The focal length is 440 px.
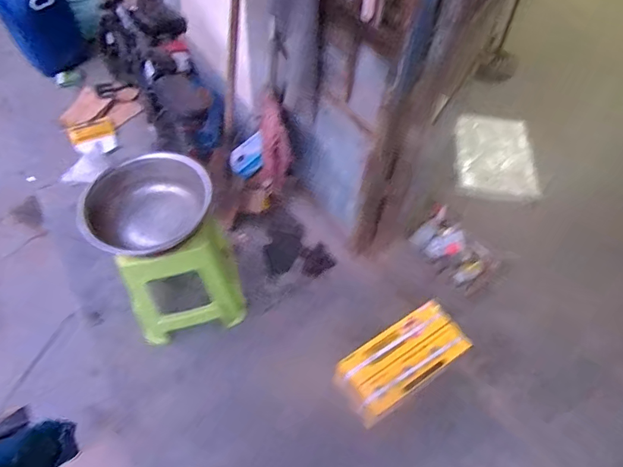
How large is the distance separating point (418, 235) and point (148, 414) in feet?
3.799

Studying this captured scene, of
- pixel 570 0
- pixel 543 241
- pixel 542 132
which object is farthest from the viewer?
pixel 542 132

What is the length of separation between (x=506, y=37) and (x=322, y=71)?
1.498 m

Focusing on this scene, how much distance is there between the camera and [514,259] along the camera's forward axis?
1943 mm

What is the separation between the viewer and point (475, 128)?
7.282 ft

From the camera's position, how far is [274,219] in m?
1.789

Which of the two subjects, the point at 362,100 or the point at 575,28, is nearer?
the point at 362,100

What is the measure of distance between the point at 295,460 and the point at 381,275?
72.9cm

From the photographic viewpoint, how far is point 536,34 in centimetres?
236.5

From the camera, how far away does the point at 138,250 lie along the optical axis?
1.089 meters

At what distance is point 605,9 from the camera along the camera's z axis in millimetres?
2201

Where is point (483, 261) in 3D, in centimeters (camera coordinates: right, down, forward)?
(67.1, 10.8, 173.2)

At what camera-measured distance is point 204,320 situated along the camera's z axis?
149.6 cm

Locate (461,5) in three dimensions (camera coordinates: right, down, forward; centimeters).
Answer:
(35.4, -54.0, 103.8)

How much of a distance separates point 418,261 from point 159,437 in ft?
3.587

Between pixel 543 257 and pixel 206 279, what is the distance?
1433 mm

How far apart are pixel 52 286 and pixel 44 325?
0.154 m

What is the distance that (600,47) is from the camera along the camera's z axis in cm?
228.7

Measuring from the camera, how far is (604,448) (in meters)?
1.374

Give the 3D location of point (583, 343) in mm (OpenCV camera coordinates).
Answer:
(1015, 409, 1666)

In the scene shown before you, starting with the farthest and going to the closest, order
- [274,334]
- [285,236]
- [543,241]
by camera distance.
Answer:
[543,241] → [285,236] → [274,334]

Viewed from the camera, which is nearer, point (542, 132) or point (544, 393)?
point (544, 393)

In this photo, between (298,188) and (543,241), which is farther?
(543,241)
